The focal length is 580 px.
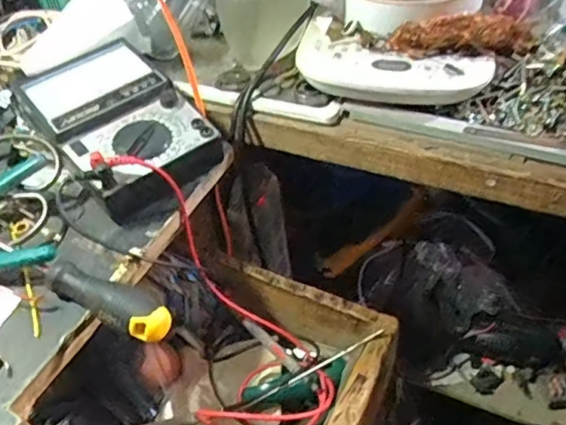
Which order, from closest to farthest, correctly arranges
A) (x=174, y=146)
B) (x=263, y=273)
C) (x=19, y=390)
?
(x=19, y=390)
(x=174, y=146)
(x=263, y=273)

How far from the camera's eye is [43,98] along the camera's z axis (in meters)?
0.560

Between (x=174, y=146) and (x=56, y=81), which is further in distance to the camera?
(x=56, y=81)

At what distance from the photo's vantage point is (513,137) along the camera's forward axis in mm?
463

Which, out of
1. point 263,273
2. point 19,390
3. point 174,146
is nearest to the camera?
point 19,390

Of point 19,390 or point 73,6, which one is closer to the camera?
point 19,390

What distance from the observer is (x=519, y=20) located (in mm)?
499

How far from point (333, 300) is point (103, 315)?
19.5 centimetres

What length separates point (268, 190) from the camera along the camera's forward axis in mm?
657

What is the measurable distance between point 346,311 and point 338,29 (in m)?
0.254

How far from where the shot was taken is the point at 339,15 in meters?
0.540

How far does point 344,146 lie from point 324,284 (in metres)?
0.383

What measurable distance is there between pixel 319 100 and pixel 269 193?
0.559 feet

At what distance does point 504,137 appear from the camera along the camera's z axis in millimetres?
464

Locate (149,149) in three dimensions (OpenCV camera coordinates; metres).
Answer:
(-0.105, -0.050, 0.461)

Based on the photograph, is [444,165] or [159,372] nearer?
[444,165]

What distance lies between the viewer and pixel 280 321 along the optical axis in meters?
0.543

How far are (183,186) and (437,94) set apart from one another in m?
0.218

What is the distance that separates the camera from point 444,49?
504mm

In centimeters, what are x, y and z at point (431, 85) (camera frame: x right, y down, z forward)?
(12.0, -10.2, 47.4)

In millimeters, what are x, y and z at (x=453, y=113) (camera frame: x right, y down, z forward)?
(140, -81, 485)

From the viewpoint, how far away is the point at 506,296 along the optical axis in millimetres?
747

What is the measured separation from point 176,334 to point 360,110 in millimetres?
268
